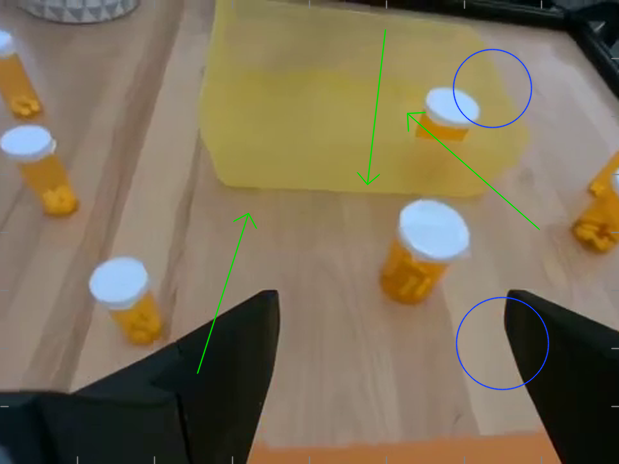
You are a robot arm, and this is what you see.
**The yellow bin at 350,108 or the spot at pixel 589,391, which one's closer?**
the spot at pixel 589,391

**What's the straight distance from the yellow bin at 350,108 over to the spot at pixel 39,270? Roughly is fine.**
roughly 29 cm

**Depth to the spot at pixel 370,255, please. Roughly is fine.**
roughly 31 cm

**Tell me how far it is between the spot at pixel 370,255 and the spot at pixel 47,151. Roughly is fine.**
roughly 22 cm

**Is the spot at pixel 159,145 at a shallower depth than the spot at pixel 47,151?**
no

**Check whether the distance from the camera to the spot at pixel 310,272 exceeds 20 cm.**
yes

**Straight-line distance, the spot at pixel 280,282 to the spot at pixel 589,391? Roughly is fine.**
roughly 24 cm

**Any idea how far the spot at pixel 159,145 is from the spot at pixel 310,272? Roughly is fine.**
roughly 17 cm

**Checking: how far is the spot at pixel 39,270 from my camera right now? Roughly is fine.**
roughly 29 cm

